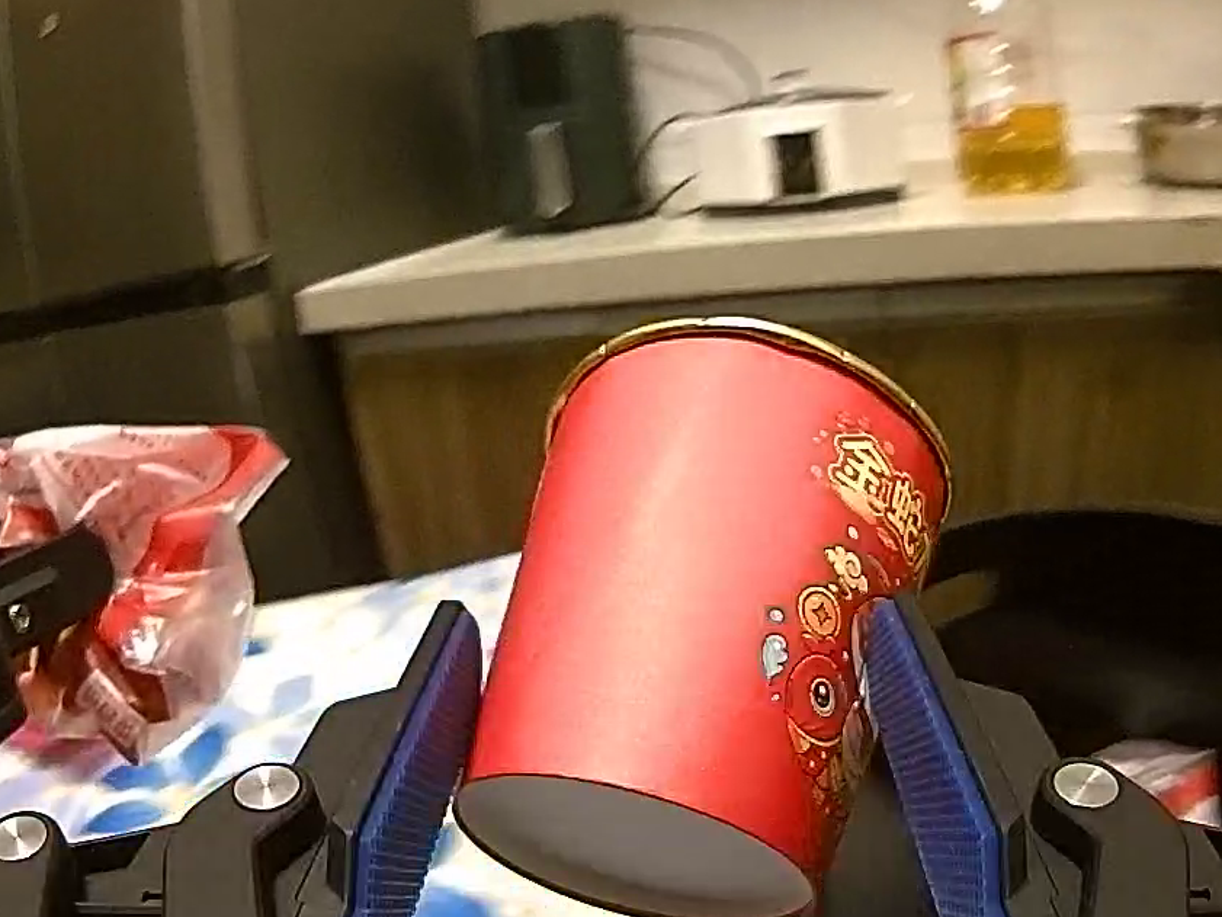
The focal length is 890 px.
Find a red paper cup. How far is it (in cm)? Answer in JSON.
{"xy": [672, 737], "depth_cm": 9.5}
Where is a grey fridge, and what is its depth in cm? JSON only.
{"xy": [195, 48], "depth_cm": 76.5}
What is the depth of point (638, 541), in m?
0.116
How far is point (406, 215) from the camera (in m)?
1.157
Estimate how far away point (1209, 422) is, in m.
0.747
